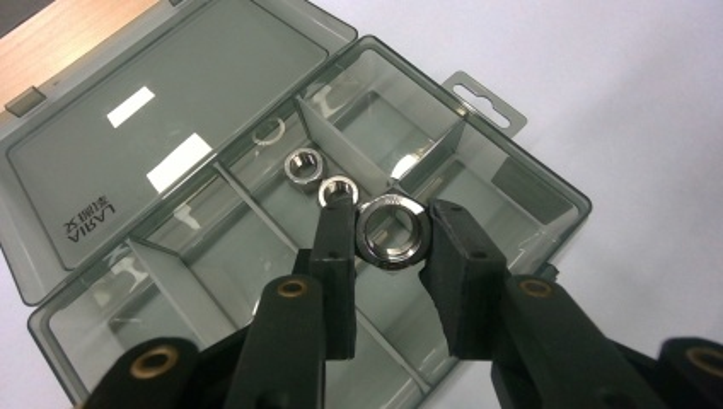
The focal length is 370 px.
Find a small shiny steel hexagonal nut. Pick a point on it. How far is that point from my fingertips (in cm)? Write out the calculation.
Where the fingertips would meet: at (392, 229), depth ≈ 11.4 cm
Small shiny steel hexagonal nut: at (304, 169), depth ≈ 19.9 cm
Forward = object depth − fingertip depth = 19.9 − 11.4 = 8.5 cm
Right of the fingertips ≈ -4.0 cm
Down from the fingertips ≈ -2.6 cm
Straight-line distance = √(forward² + right² + down²) = √(8.5² + (-4.0)² + (-2.6)²) = 9.7 cm
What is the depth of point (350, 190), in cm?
19.2
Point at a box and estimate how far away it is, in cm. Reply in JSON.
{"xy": [157, 217], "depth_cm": 16.3}
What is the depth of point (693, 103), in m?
0.202
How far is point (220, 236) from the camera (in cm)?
19.5
